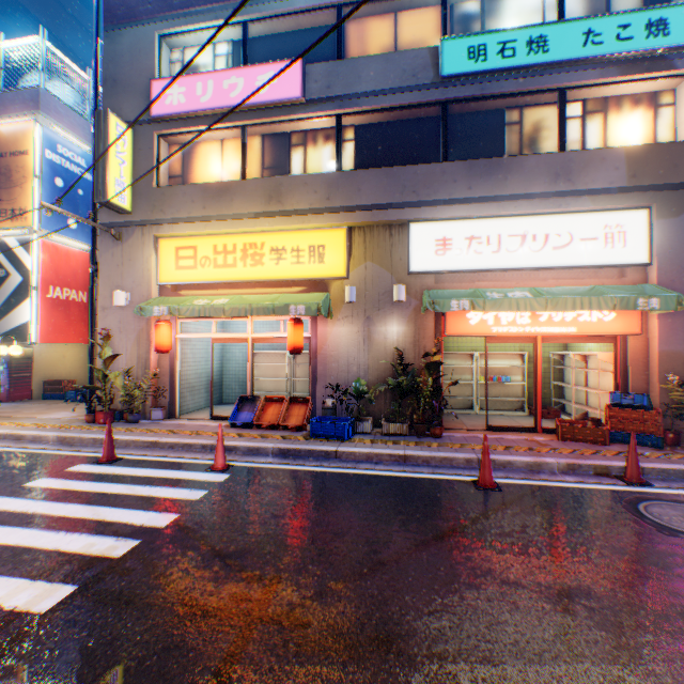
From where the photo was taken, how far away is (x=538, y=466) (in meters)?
6.34

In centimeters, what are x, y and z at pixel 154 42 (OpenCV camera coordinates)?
(-554, -885, 1010)

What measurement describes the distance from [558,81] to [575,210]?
3.11 metres

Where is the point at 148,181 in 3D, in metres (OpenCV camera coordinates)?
(-5.69, -4.72, 10.03)

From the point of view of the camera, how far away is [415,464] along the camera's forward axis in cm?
669

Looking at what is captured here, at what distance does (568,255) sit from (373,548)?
7950mm

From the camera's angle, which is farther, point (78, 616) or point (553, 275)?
point (553, 275)

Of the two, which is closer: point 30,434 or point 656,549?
point 656,549

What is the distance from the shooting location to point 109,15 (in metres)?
10.4

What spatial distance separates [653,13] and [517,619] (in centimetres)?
1235

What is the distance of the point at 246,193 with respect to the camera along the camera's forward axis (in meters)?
9.49

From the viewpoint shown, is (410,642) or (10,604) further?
(10,604)

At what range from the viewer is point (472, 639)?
2674mm

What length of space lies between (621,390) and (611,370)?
1.97ft

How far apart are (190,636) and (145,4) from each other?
15.1 metres

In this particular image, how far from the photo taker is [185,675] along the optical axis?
7.78 ft

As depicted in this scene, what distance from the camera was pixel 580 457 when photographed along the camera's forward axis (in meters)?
6.51

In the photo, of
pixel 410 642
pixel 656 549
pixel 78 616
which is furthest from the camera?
pixel 656 549

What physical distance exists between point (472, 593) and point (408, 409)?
209 inches

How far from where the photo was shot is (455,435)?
8180 mm

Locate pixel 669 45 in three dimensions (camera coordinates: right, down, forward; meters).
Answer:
(7.41, -6.71, 7.73)

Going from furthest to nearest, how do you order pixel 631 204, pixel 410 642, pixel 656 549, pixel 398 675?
pixel 631 204 > pixel 656 549 > pixel 410 642 > pixel 398 675

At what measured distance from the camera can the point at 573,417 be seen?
9.71 meters
